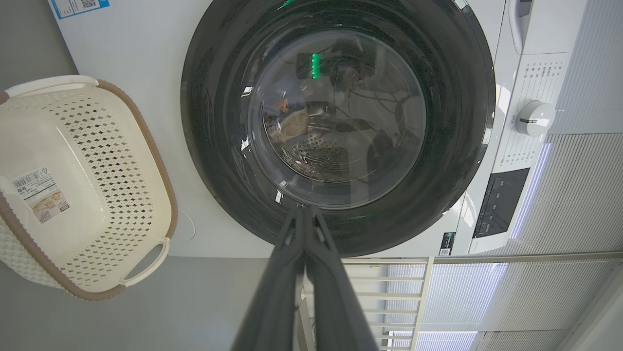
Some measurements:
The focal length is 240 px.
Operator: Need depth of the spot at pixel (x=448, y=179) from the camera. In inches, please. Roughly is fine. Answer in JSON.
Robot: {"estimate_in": 14}
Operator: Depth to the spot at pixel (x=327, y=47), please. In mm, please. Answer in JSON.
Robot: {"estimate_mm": 331}
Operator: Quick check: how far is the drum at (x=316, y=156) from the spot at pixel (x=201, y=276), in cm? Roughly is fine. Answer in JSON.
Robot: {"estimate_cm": 56}
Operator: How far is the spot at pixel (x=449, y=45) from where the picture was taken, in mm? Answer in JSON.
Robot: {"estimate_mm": 270}
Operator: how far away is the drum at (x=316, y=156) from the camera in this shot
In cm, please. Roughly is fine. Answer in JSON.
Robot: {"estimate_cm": 41}
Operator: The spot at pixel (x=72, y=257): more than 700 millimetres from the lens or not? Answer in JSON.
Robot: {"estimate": false}
